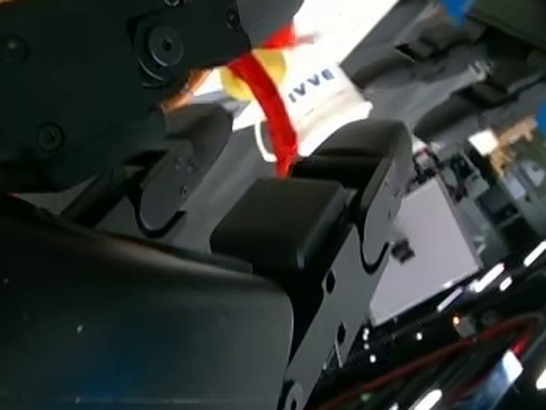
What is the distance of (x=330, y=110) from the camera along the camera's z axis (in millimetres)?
575

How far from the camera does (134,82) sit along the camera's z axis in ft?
0.290

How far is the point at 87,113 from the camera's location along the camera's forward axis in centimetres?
8.4

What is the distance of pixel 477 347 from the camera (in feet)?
16.103

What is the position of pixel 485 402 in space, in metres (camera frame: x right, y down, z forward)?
(1.392, 1.285, 4.120)

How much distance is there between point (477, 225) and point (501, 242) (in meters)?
0.226

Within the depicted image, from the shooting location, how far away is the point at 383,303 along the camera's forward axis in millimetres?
1663

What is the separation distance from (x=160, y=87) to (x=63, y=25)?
17mm

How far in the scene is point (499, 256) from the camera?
4.873m

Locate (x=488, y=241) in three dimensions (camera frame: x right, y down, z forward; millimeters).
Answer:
(1701, 279, 4868)

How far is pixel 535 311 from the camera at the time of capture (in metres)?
4.874

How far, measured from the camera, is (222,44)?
99 mm

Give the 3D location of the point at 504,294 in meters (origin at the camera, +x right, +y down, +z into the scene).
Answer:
(1.833, 0.701, 4.914)

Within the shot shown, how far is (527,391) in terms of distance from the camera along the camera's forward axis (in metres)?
4.171

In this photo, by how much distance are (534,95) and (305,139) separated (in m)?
0.260

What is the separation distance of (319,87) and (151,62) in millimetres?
506

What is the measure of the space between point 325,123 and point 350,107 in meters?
0.029
